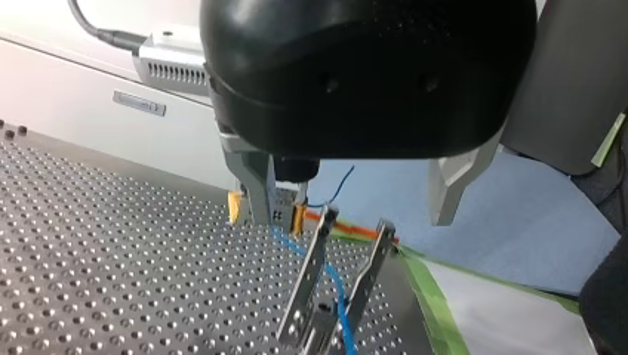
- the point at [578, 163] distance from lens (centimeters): 108.5
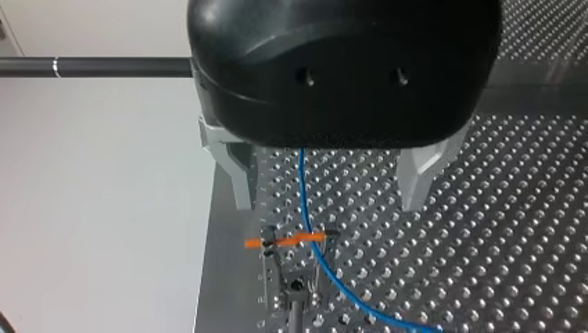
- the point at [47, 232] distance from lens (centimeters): 40.2
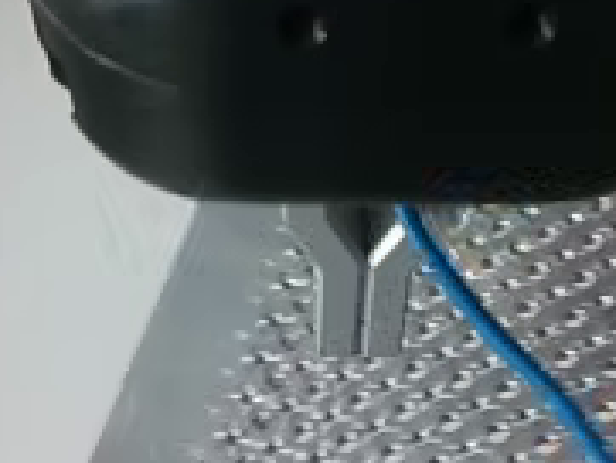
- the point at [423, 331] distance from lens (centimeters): 46.1
